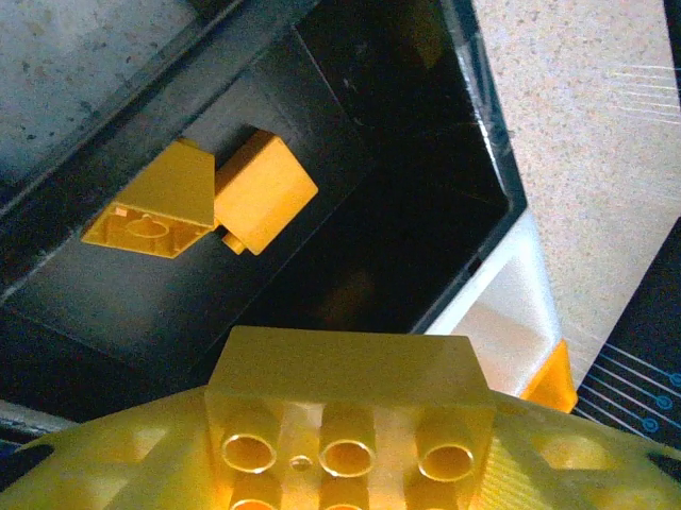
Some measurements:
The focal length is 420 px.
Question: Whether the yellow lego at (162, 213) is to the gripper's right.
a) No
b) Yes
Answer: a) No

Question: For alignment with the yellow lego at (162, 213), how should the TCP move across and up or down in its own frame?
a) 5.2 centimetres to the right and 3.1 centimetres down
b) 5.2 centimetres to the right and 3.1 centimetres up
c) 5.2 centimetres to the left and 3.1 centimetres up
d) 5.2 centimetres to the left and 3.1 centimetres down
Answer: c) 5.2 centimetres to the left and 3.1 centimetres up

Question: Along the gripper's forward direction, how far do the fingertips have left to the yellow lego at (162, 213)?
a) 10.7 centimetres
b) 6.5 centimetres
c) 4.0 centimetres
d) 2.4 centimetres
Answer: c) 4.0 centimetres

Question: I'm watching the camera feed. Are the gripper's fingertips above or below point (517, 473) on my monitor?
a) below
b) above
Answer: b) above

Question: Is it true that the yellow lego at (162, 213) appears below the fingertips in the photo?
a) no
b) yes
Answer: a) no

